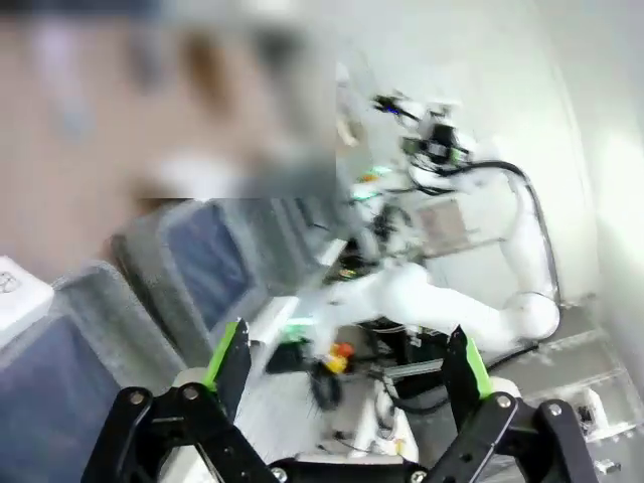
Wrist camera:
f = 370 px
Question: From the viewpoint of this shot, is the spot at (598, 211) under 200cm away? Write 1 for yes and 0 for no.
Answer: 0

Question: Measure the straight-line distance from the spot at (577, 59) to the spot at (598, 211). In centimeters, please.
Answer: approx. 136.0cm

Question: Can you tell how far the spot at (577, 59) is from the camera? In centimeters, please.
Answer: approx. 207.1cm

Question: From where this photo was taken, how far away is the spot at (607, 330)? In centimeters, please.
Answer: approx. 284.3cm

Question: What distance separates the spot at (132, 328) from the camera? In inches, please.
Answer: approx. 13.4in

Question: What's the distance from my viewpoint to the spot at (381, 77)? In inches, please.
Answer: approx. 114.7in

